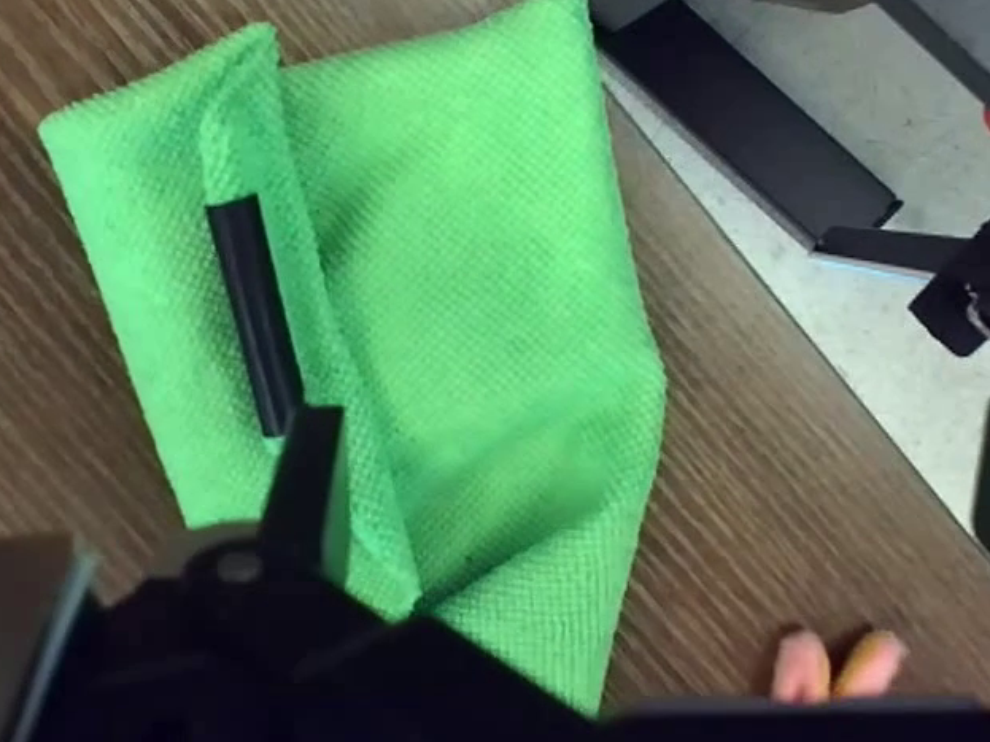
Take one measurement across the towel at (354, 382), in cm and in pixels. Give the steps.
Physical size ~ 10.7 cm
Endpoints: (148, 426), (645, 322)
Apparent size = sqrt((645 - 148)**2 + (426 - 322)**2) = 508 px
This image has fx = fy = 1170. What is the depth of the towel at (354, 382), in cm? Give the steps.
Depth = focal length * physical size / apparent size = 1170 * 10.7 / 508 = 24.6 cm
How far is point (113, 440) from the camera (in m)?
0.266
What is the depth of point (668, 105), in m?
1.032
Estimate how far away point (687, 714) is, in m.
0.095
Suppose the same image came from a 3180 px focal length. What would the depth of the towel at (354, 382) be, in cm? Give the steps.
Depth = focal length * physical size / apparent size = 3180 * 10.7 / 508 = 67.0 cm
